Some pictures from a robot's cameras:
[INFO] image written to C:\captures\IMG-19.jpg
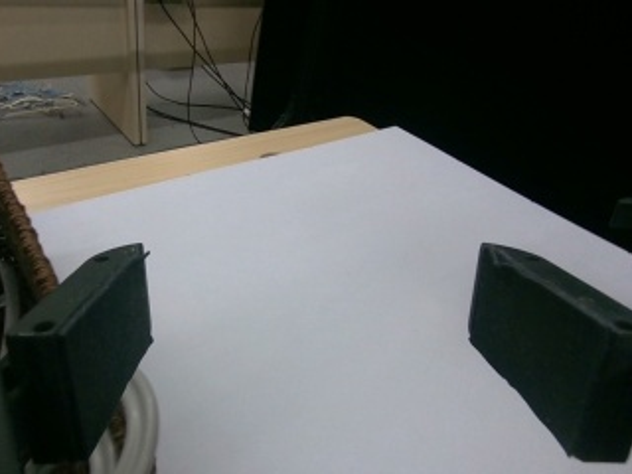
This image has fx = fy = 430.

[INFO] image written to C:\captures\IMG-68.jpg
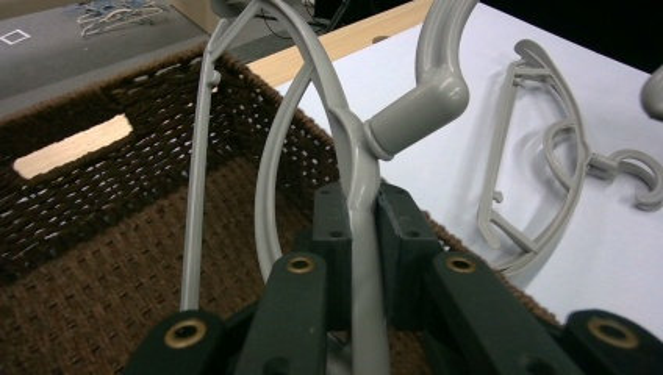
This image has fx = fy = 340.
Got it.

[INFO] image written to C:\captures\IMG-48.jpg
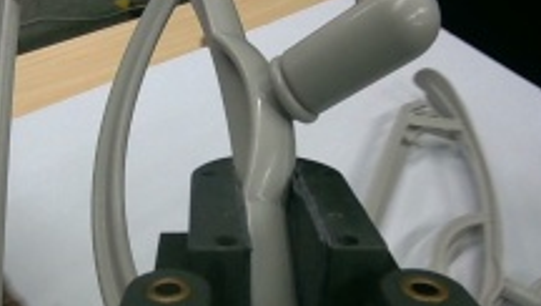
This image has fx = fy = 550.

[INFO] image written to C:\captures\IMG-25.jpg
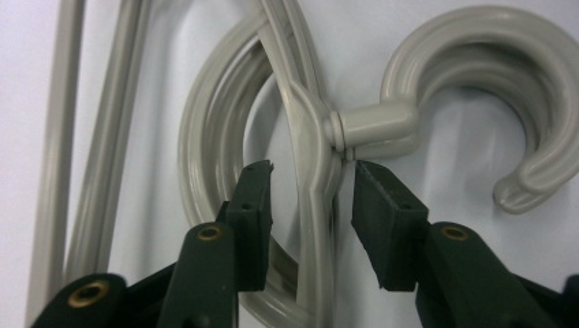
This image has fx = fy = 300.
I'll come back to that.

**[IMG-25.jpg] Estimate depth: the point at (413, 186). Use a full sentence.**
The range from the camera to the point at (413, 186) is 5.0 inches.

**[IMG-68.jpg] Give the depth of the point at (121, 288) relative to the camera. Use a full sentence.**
In camera coordinates, the point at (121, 288) has a depth of 10.4 inches.

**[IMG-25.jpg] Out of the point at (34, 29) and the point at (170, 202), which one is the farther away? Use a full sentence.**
Of the point at (34, 29) and the point at (170, 202), the camera is farther from the point at (34, 29).

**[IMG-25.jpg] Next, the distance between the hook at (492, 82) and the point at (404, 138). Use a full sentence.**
Going straight from the hook at (492, 82) to the point at (404, 138) covers 2.4 inches.

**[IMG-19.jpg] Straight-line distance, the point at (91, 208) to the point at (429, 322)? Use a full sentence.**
The straight-line distance between the point at (91, 208) and the point at (429, 322) is 13.7 inches.

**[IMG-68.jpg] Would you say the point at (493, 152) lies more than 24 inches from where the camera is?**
no

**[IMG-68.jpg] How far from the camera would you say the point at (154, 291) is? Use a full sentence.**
The estimated depth of the point at (154, 291) from the camera is 10.5 inches.

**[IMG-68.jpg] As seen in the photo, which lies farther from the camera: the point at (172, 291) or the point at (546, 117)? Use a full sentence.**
Between the point at (172, 291) and the point at (546, 117), the greater distance from the camera belongs to the point at (546, 117).

